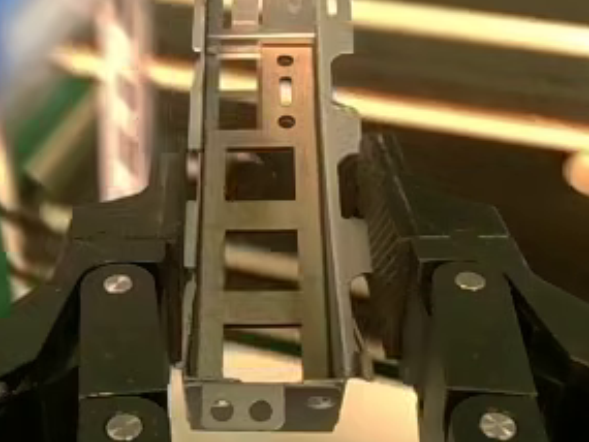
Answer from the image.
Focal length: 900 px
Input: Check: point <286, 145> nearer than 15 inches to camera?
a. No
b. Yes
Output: b
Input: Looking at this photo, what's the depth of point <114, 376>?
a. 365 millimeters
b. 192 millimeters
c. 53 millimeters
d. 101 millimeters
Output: d
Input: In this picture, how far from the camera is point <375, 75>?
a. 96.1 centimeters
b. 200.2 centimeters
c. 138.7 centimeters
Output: a
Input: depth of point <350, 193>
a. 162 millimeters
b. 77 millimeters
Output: a
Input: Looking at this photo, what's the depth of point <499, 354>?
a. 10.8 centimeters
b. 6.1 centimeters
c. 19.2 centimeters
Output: a
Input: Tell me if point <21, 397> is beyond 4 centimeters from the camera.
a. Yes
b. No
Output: a
